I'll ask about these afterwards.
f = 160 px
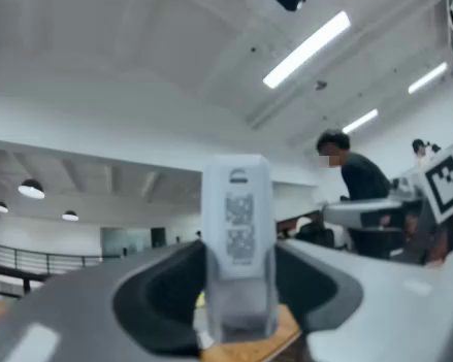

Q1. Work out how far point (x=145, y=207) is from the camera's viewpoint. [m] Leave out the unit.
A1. 6.72

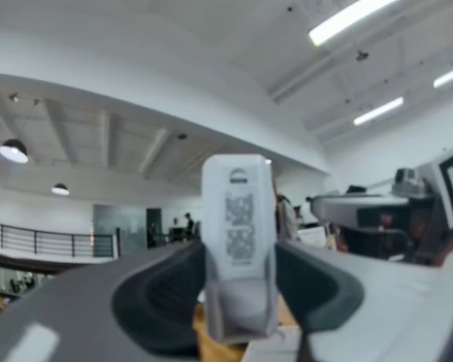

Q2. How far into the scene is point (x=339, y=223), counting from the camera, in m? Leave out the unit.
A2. 0.14

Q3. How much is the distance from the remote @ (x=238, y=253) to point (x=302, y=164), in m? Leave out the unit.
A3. 3.21

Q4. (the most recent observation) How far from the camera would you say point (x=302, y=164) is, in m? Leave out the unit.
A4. 2.90

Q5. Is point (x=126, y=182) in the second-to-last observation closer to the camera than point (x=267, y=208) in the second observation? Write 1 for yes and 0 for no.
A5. 0

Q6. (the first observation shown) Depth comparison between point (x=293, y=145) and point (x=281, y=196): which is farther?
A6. point (x=281, y=196)

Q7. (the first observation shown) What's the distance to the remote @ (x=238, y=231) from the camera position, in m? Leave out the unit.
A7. 0.10

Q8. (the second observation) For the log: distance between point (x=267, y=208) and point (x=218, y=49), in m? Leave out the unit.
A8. 2.78

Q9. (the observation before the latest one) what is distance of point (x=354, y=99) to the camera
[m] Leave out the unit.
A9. 2.77

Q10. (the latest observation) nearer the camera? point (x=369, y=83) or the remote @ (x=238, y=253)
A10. remote @ (x=238, y=253)

